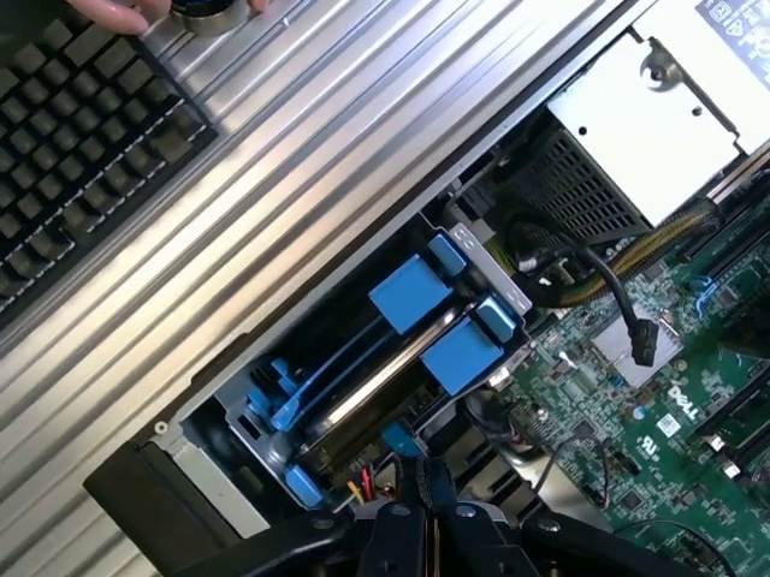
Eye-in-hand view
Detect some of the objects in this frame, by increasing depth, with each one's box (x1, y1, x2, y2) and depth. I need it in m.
black cable connector: [629, 319, 659, 367]; 0.242 m
black keyboard: [0, 17, 215, 328]; 0.314 m
green motherboard: [500, 248, 770, 577]; 0.323 m

